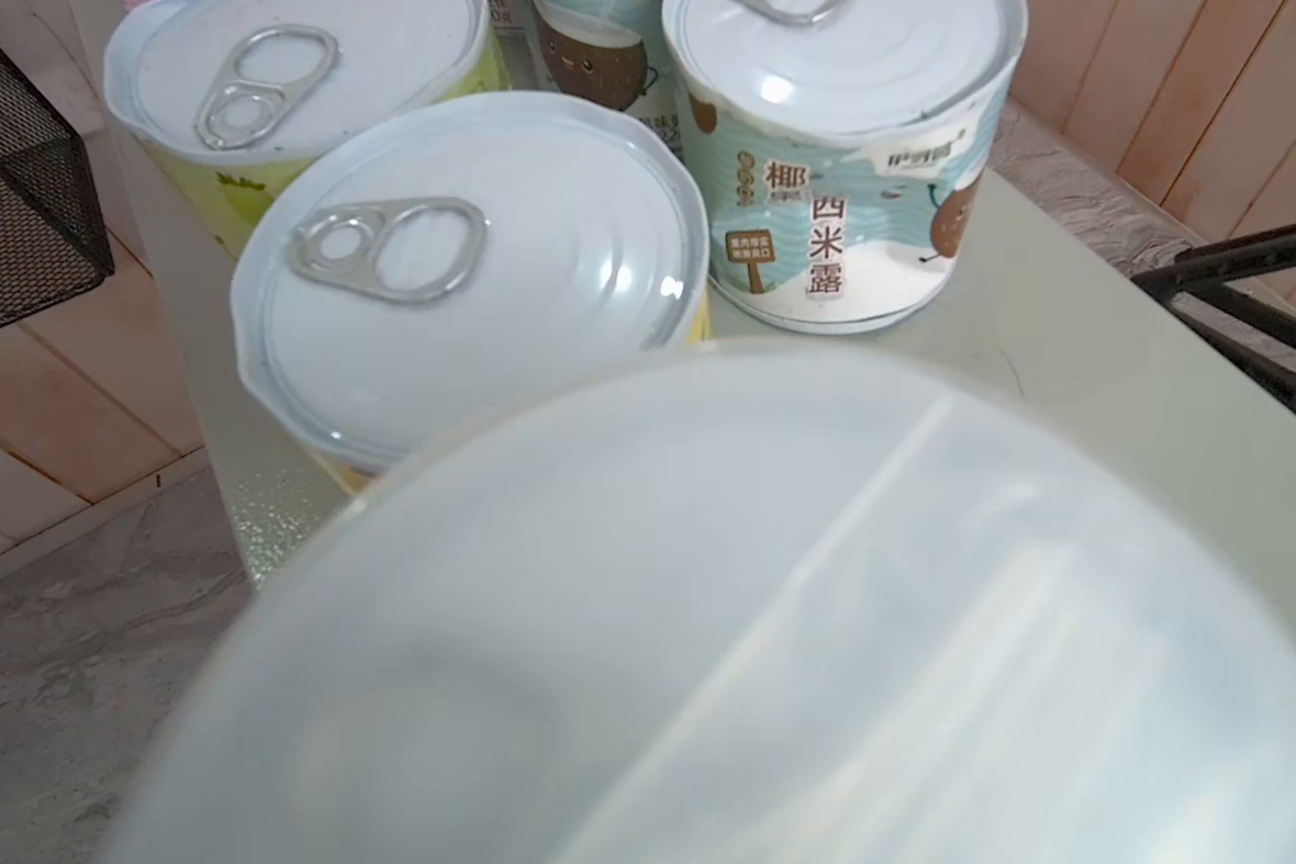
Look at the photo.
What's the minimum gripper opening that fits around the pale tin lid at 537,261?
(A) 0.035 m
(B) 0.051 m
(C) 0.075 m
-> C
distance from camera to the pale tin lid at 537,261?
(A) 0.025 m
(B) 0.267 m
(C) 0.055 m
(D) 0.121 m
-> D
How far is the small tin at 845,14 from where the picture was taken?
(A) 0.157 m
(B) 0.102 m
-> A
